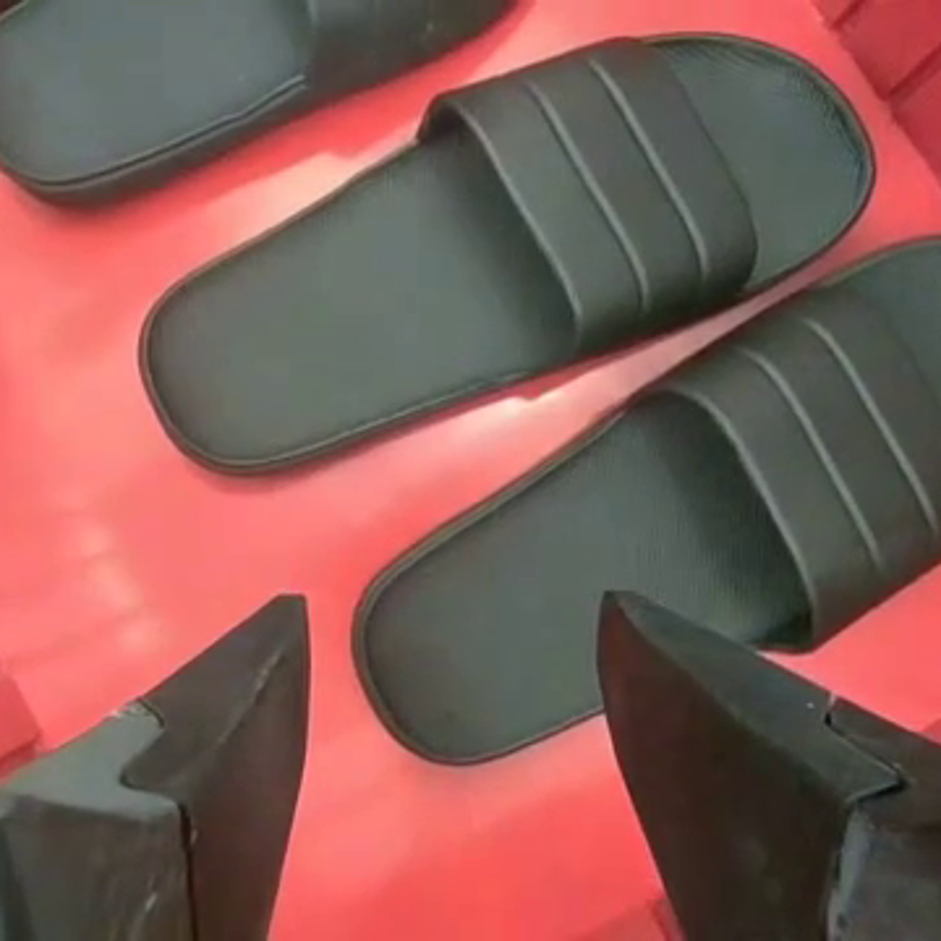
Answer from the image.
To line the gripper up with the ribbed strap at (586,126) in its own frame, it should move 2.1 inches to the right and 2.5 inches up.
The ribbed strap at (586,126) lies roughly 8.0 inches from the fingertips.
